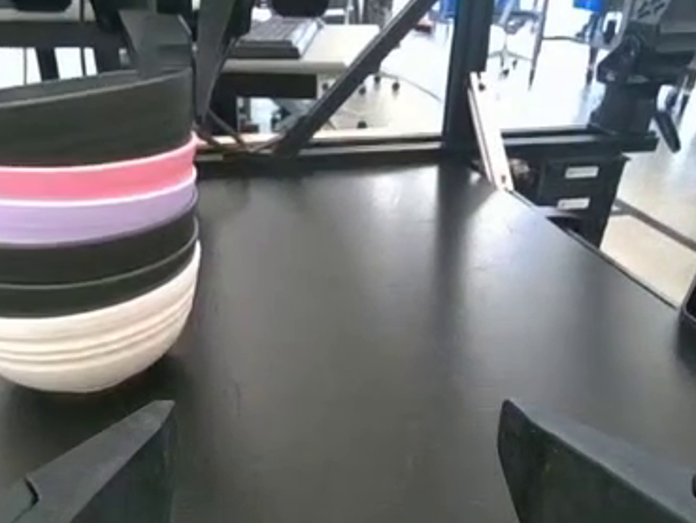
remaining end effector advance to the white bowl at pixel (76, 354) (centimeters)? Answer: 18 centimeters
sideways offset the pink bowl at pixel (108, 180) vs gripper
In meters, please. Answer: Left: 0.09 meters
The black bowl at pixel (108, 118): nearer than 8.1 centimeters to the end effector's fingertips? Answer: No
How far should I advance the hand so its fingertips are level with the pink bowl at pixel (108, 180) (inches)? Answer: 7 inches
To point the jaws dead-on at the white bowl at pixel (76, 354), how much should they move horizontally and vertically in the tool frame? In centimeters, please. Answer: Left: 12 centimeters / down: 6 centimeters
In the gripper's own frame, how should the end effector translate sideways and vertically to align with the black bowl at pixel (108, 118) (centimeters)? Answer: Left: 9 centimeters / up: 5 centimeters
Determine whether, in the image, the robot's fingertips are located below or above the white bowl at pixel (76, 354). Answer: Below
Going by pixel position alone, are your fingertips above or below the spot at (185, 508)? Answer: Above
